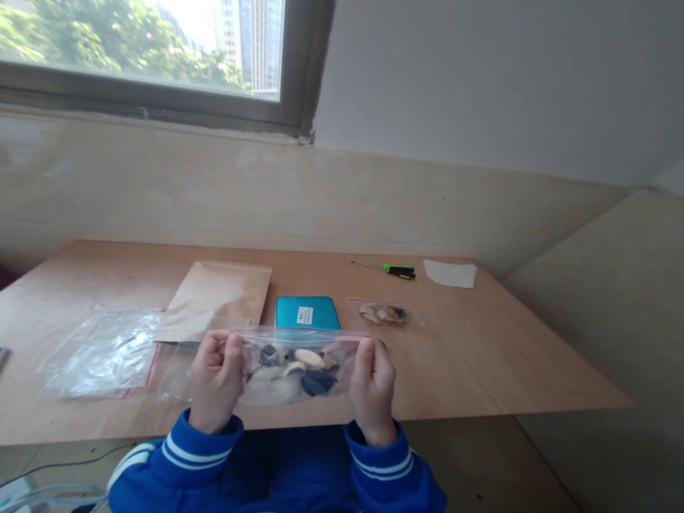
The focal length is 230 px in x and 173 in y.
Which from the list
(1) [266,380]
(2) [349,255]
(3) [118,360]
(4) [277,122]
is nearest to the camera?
(1) [266,380]

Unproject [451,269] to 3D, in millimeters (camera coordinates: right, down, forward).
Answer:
(335, 57, 764)

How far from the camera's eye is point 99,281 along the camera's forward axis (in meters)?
0.45

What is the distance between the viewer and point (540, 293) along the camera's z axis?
917 millimetres

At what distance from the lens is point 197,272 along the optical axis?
0.46 m

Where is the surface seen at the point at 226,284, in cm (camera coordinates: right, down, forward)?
(-24.4, 8.0, 45.2)

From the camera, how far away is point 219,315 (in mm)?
395

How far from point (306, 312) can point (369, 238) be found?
0.36 m

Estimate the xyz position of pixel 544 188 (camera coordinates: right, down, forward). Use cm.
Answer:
(50.5, -22.7, 65.6)

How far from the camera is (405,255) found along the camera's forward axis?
0.78m

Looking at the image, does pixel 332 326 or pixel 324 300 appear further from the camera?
pixel 324 300

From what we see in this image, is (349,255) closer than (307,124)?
No

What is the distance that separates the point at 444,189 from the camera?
62.1cm

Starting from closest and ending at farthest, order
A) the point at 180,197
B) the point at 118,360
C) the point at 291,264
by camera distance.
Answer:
the point at 118,360, the point at 180,197, the point at 291,264

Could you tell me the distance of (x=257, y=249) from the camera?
661 mm

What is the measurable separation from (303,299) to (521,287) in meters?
0.87

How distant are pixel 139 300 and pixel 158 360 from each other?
183 millimetres

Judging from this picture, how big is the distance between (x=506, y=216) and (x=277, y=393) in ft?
2.59

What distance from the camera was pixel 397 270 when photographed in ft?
2.30

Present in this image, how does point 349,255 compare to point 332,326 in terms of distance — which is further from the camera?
point 349,255

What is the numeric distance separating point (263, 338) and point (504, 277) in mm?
984

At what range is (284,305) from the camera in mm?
482

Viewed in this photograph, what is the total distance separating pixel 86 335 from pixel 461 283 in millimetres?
875
